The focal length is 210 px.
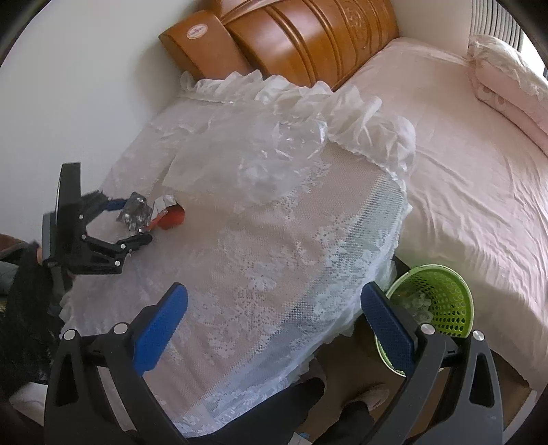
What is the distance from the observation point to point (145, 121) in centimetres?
46.0

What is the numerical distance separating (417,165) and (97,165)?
91.5 cm

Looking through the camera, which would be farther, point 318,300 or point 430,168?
point 430,168

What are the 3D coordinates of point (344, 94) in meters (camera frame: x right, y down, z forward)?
(0.094, -0.173, 0.228)

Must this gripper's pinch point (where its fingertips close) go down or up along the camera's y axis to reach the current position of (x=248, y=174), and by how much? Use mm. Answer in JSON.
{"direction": "up", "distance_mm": 86}

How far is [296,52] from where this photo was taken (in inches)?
18.98

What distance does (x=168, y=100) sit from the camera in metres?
0.47

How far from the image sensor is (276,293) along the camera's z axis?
19.1 centimetres

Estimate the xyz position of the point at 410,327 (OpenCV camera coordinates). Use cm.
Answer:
(5.7, 4.2, 6.7)

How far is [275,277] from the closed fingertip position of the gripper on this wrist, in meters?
0.07

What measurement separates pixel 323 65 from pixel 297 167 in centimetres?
65.4

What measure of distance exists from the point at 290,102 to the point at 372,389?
111.6 cm

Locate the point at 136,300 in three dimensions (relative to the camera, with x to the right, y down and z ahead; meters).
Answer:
(-0.196, 0.106, 0.243)

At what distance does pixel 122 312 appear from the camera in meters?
0.24

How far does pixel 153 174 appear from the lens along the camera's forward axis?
1.081 feet

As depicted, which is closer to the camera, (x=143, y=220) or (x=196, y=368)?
(x=196, y=368)

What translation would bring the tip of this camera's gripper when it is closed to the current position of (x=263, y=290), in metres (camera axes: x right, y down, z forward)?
(-0.010, 0.025, 0.066)

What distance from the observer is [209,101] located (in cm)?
36.6

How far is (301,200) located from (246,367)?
0.18 metres

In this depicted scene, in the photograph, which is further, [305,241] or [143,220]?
[143,220]

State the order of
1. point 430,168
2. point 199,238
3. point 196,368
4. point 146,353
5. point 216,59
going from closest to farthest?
point 146,353 < point 196,368 < point 199,238 < point 216,59 < point 430,168

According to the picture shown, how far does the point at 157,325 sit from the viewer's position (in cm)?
7.8

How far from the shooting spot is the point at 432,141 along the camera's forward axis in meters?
0.51

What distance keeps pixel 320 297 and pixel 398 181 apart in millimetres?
155

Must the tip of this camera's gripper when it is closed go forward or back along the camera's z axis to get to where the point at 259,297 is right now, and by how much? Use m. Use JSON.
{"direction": "forward", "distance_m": 0.065}

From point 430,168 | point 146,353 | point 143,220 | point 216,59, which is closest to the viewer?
point 146,353

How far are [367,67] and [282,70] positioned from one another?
0.57 metres
